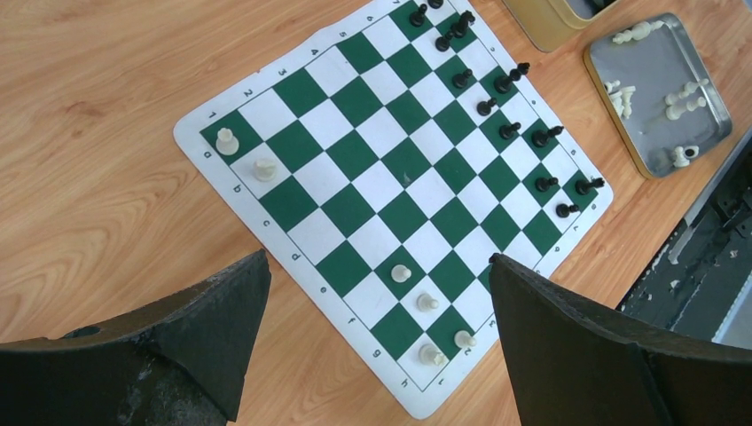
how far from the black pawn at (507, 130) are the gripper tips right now roughly 31 cm
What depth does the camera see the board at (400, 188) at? roughly 36 cm
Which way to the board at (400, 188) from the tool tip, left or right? right
